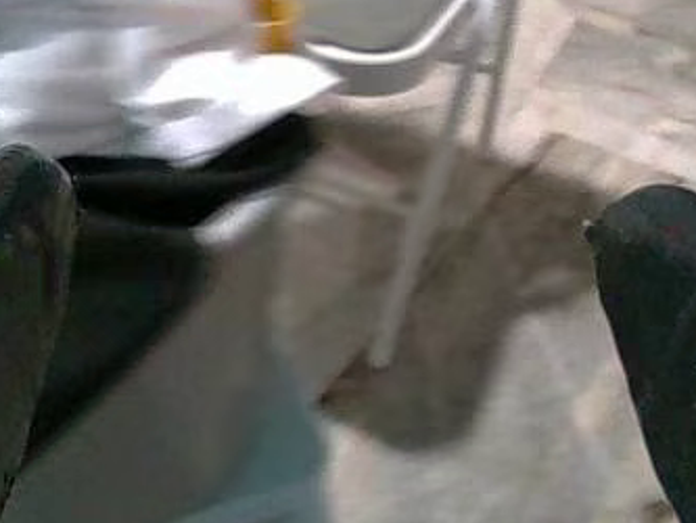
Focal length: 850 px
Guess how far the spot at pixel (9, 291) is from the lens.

That's 75 mm.

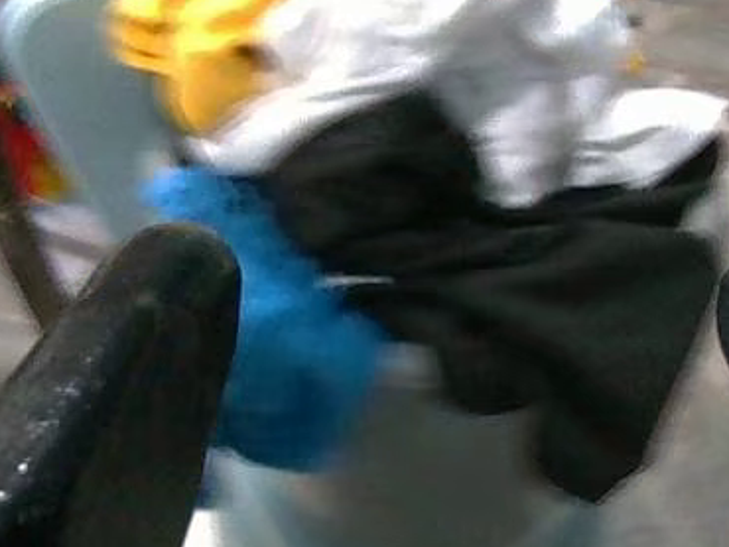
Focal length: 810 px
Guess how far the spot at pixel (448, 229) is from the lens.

That's 349 mm.

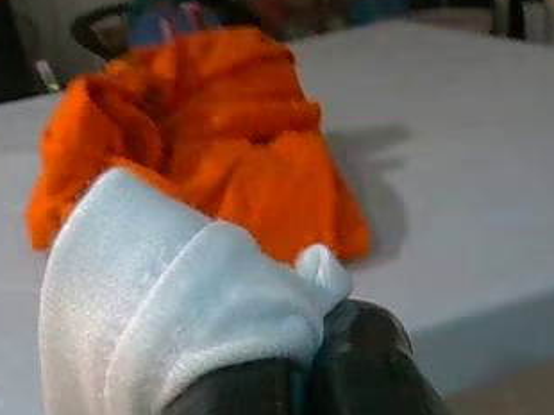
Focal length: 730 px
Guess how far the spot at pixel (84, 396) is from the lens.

That's 87 mm.

